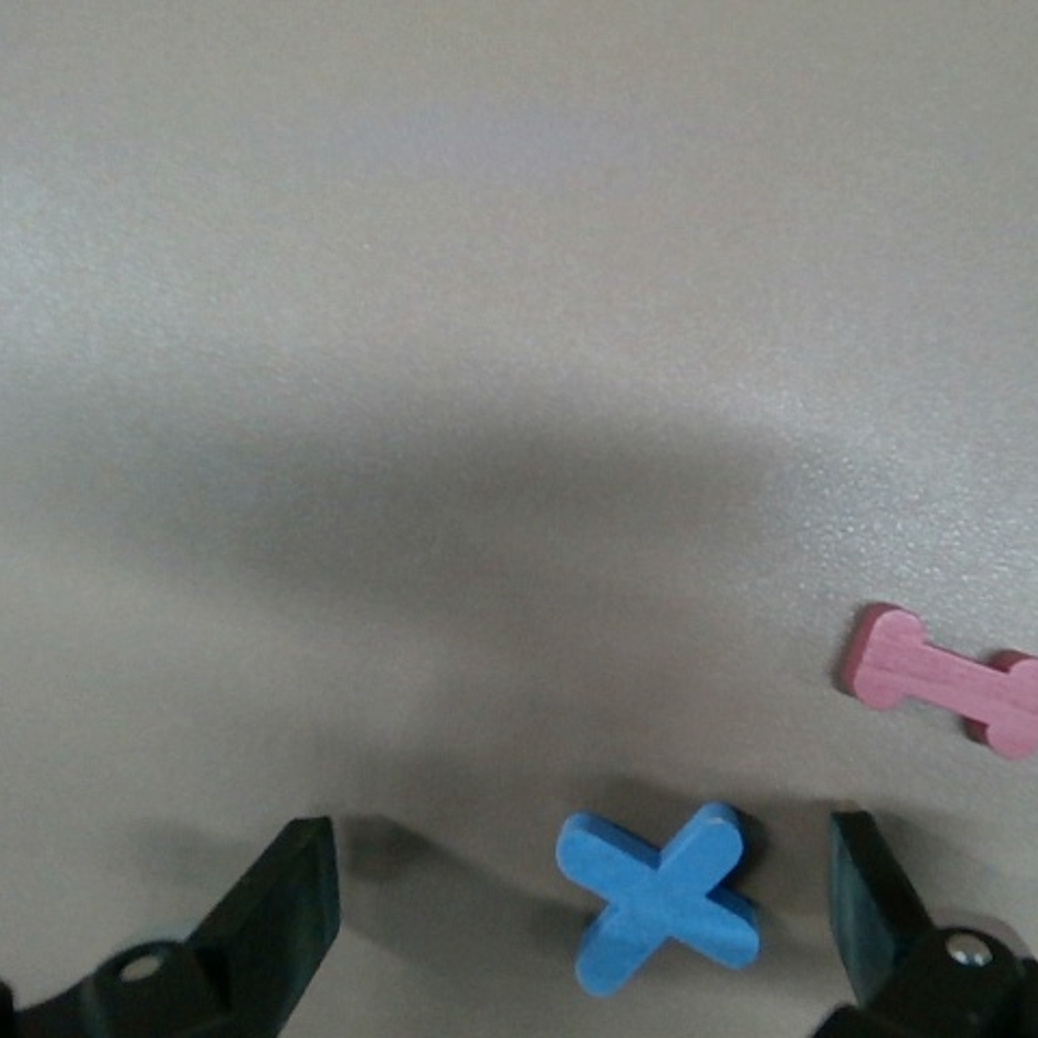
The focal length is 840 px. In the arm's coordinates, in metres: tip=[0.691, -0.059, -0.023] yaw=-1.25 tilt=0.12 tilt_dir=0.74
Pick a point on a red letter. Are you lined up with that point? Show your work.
Red letter: at (952, 677)
Going straight down, the gripper lands at: (583, 827)
Gap right in the image: about 0.065 m
Gap up in the image: about 0.033 m
Image right, in the arm's axes = (cos(yaw), sin(yaw)) = (cos(-1.25), sin(-1.25)) = (0.315, -0.949)
Image up, in the arm's axes = (-sin(yaw), cos(yaw)) = (0.949, 0.315)
Move = gap right * image right + gap up * image up = 0.065 * (0.315, -0.949) + 0.033 * (0.949, 0.315) = (0.052, -0.051) m
Target = tip + move = (0.691, -0.059) + (0.052, -0.051) = (0.743, -0.110) m
Length of the move = sqrt(0.052^2 + (-0.051)^2) = 0.073 m
Lined up (within 0.02 m)? 0.073 >= 0.02, so no
